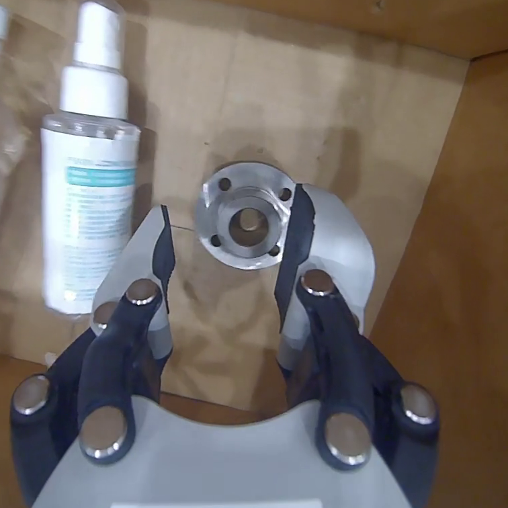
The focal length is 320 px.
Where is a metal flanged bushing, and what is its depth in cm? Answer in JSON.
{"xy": [243, 204], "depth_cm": 15.9}
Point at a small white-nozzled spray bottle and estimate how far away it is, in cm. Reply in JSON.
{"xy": [88, 140], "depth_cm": 13.0}
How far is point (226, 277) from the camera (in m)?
0.176
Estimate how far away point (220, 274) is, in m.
0.175
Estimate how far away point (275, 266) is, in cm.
17.2
